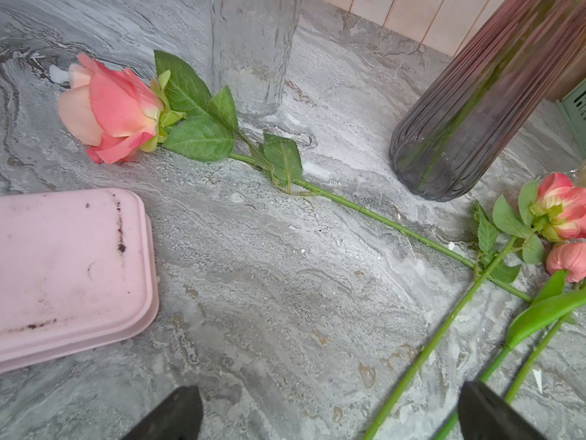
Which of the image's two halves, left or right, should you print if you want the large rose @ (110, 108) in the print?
left

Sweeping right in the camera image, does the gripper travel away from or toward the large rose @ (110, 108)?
away from

